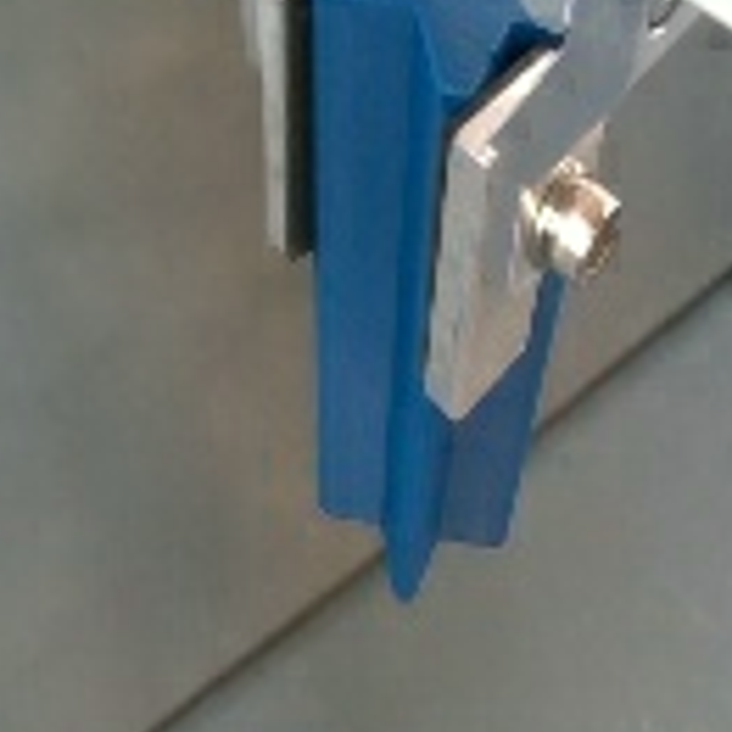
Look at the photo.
Operator: Find the depth of pixel (712, 332). Answer in inches. Write numbers in words.
Robot: fourteen inches
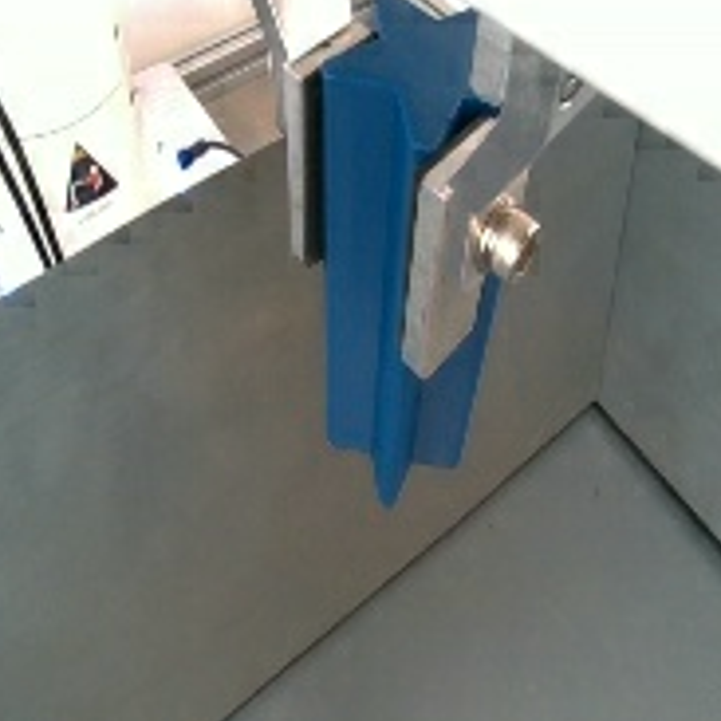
Operator: Find the depth of pixel (171, 309). Answer in inches. Write numbers in words.
Robot: thirteen inches
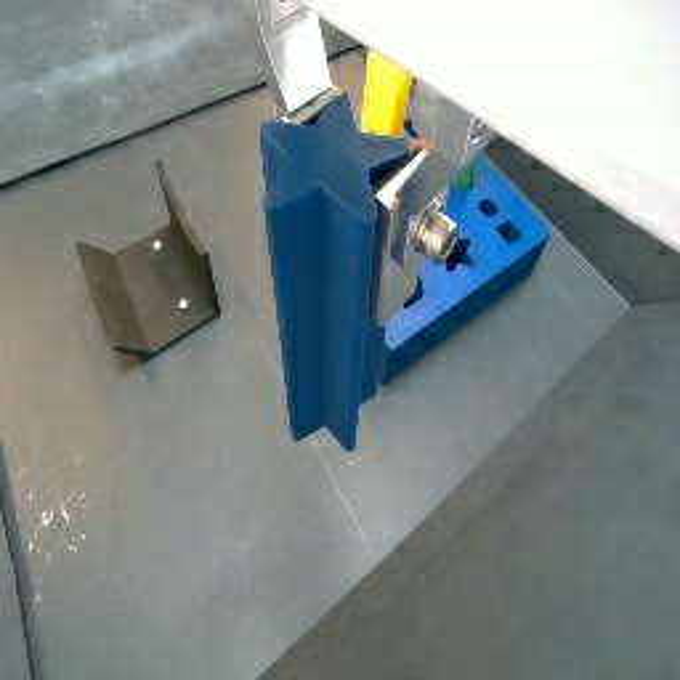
Operator: Find the depth of pixel (248, 184). Answer in inches. Write numbers in words.
Robot: twenty-one inches
